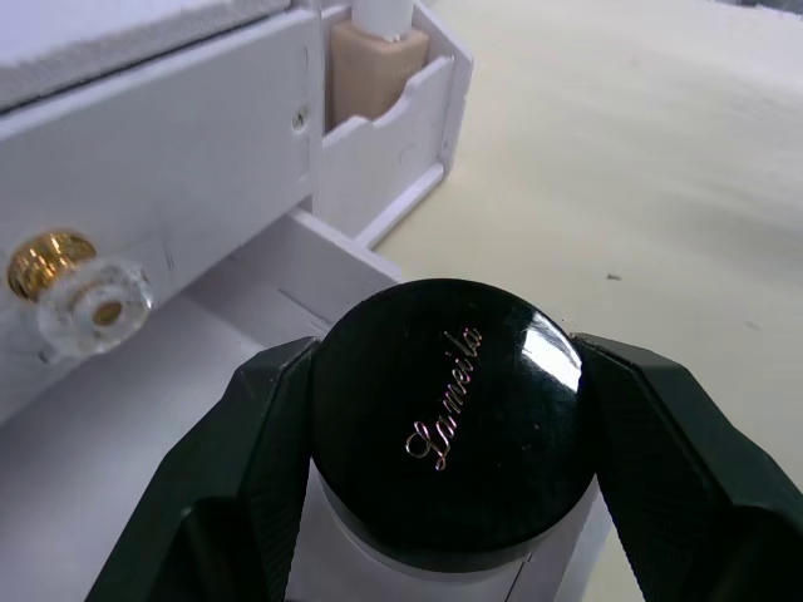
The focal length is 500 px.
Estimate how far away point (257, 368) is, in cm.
7.7
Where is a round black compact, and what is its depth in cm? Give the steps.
Pixel: (453, 454)
Opposite edges: (432, 279), (465, 572)
Apparent span = sqrt((465 - 432)**2 + (572 - 279)**2) = 295 px
True span ~ 4.9 cm
Distance from the camera = focal length * true span / apparent span = 500 * 4.9 / 295 = 8.3 cm
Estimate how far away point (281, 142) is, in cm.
12.6
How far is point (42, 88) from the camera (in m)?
0.076
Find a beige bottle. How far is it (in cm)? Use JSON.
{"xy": [378, 49], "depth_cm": 19.9}
